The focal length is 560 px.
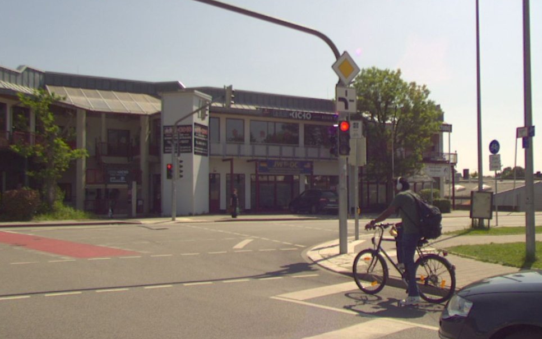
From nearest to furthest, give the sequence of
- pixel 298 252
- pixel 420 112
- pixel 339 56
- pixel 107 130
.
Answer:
1. pixel 339 56
2. pixel 298 252
3. pixel 420 112
4. pixel 107 130

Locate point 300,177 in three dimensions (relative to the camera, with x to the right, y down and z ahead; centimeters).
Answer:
(238, 58, 4401)

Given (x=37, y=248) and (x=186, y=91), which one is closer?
(x=37, y=248)

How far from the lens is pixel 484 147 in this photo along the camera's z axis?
75.7ft

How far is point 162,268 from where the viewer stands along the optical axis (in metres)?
11.1

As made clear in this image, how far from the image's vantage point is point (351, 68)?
13.0 meters

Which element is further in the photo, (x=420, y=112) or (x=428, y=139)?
(x=428, y=139)

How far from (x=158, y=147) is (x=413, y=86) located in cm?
1950

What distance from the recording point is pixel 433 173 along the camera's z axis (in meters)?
49.0

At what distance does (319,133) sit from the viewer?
5221 cm

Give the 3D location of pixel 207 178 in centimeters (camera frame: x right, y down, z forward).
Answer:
(-424, 59, 3774)

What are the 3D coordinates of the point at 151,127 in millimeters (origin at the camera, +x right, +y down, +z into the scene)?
(-8836, -3023, 42356)

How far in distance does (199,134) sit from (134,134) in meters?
9.65

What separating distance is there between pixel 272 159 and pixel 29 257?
28974mm

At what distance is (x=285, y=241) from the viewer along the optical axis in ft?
55.0

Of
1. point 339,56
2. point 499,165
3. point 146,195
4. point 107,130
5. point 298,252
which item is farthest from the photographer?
point 107,130

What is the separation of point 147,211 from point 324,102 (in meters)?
16.7

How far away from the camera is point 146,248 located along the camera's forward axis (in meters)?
14.6

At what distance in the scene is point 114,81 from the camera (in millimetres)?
40253

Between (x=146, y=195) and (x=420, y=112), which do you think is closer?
(x=146, y=195)

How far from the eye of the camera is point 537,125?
10090 mm

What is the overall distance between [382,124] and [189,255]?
34802mm

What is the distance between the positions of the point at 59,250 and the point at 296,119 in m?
29.7
